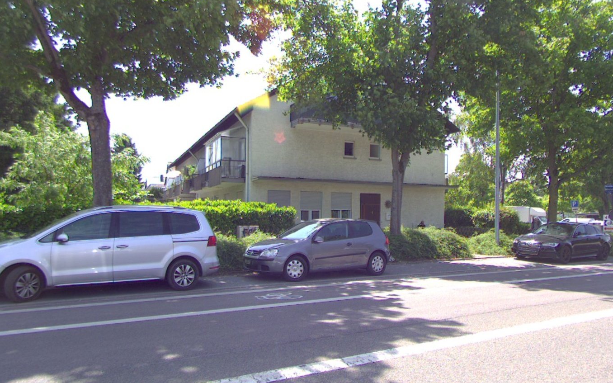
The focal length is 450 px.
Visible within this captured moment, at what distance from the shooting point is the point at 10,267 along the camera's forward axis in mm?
7597

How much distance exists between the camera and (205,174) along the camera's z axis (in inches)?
1021

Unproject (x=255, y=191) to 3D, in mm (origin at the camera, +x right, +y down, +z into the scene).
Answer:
(-2569, 7, 22286)

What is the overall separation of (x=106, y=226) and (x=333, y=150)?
1683 centimetres

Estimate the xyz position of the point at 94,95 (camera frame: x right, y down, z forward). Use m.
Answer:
(-5.48, -2.39, 11.44)

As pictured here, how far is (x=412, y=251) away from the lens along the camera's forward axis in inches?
613

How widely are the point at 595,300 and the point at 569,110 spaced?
13.3 meters

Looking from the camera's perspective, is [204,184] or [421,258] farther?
[204,184]

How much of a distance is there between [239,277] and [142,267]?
98.5 inches

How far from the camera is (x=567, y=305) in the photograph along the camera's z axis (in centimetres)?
712

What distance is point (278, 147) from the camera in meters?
22.9

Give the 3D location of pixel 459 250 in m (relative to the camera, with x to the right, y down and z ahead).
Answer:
(5.77, 2.14, 16.98)

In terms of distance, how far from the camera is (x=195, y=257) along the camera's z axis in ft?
30.6

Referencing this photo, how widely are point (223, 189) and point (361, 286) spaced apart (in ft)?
61.6

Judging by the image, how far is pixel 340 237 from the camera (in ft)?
37.7

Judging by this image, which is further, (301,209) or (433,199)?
(433,199)

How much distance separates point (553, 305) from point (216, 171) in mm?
17825

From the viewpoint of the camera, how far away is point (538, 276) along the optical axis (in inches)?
450

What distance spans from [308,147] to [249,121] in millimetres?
3409

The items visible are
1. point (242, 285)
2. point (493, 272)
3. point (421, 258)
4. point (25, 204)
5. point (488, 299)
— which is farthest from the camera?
point (421, 258)

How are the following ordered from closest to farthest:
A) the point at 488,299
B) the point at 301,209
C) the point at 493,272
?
1. the point at 488,299
2. the point at 493,272
3. the point at 301,209

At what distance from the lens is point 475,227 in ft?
78.4
